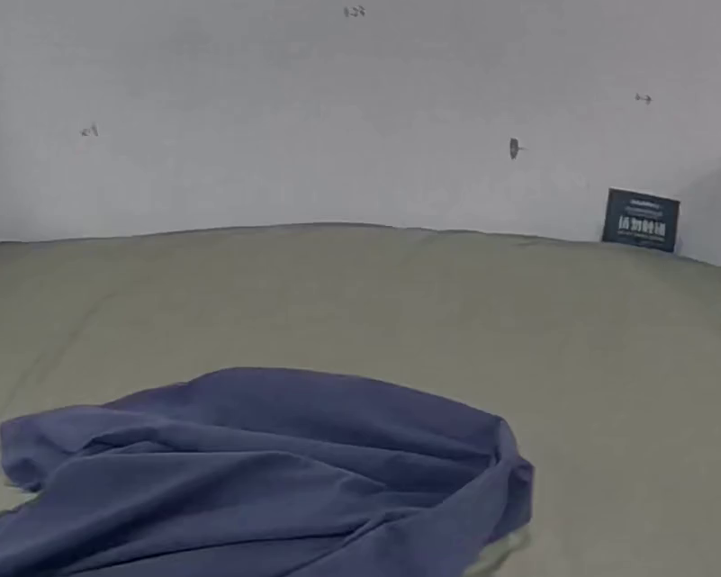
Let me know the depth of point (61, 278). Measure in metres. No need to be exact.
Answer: 0.83 metres
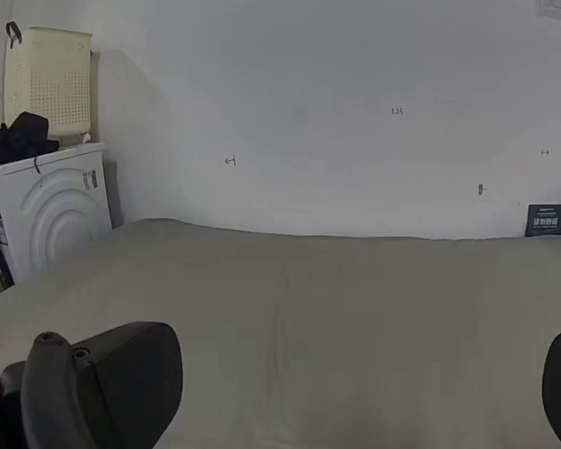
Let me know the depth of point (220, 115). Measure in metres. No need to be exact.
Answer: 1.22 metres
